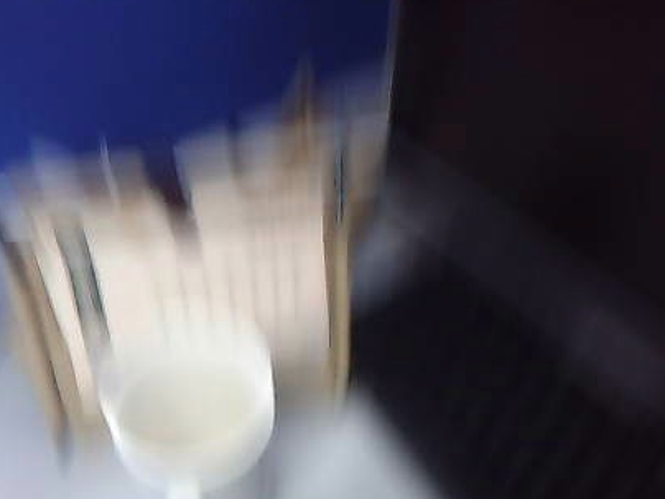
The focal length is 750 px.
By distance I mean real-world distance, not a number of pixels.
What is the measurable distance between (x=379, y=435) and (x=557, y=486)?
118mm

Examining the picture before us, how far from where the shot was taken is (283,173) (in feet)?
1.434

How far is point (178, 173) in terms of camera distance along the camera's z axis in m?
0.422

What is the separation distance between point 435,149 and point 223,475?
20.6 centimetres

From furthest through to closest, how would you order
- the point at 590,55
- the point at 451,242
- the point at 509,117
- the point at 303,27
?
the point at 303,27
the point at 451,242
the point at 509,117
the point at 590,55

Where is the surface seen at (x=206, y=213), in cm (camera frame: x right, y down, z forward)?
(-7.3, -2.1, 43.4)

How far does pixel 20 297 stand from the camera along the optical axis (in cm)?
43.3

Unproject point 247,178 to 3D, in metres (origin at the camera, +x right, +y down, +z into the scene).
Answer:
(-0.049, -0.041, 0.433)

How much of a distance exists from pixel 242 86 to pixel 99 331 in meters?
0.298

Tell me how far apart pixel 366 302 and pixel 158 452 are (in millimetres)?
221

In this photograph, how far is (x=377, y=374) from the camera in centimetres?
48.6

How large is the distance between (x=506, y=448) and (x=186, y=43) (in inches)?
15.45

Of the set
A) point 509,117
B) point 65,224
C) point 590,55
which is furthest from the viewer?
point 65,224

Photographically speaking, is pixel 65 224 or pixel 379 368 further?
pixel 379 368

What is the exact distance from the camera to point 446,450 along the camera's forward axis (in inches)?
17.63

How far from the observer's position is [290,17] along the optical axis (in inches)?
25.66

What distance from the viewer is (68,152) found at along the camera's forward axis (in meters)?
0.603

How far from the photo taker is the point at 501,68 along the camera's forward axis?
36.3 cm

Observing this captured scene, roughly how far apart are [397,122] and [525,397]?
7.38 inches

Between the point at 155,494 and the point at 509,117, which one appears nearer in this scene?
the point at 509,117

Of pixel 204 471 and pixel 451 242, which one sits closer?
pixel 204 471

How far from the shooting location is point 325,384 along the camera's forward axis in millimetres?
508

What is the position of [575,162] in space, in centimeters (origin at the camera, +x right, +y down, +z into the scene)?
(11.1, -4.0, 35.4)
